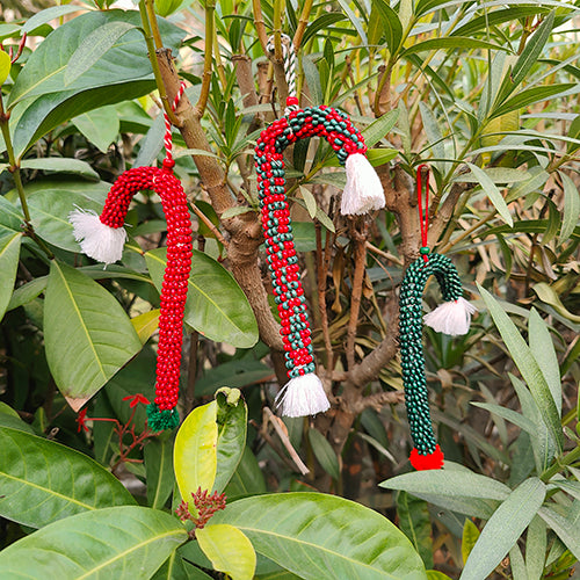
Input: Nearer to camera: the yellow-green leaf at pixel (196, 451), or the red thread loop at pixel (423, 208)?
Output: The yellow-green leaf
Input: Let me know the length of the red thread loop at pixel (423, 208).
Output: 0.056 meters
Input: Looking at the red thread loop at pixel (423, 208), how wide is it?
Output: 0.005 meters
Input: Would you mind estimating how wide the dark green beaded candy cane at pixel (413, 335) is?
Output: 0.036 meters
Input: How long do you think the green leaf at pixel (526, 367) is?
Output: 0.089 meters
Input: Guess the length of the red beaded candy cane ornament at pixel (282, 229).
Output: 0.181 meters
